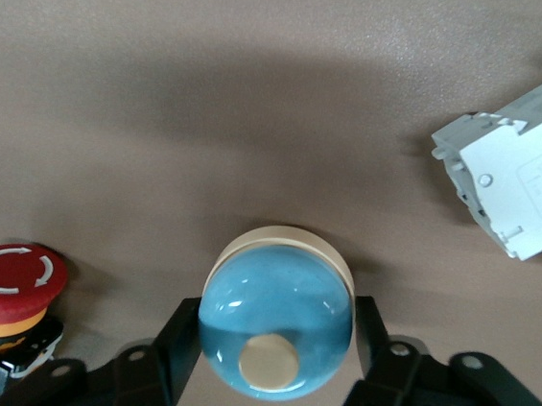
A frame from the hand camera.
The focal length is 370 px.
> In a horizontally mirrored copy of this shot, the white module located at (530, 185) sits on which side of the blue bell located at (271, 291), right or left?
left
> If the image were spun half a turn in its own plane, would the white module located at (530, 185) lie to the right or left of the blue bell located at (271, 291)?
left
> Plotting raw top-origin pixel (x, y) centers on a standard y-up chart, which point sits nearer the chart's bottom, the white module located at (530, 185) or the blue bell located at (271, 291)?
the white module
